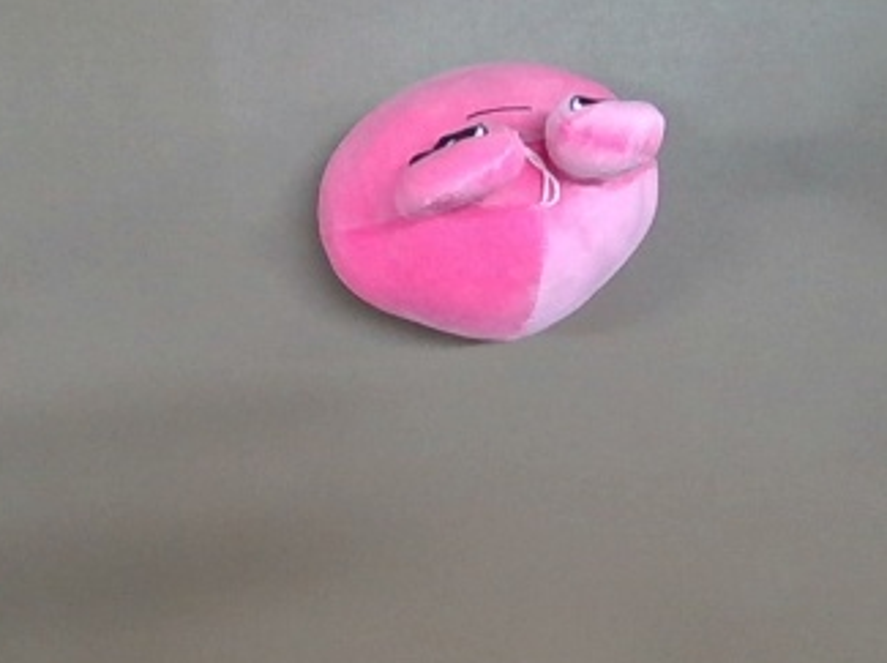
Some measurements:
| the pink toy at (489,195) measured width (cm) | 17.0 |
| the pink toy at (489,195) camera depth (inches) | 20.0 |
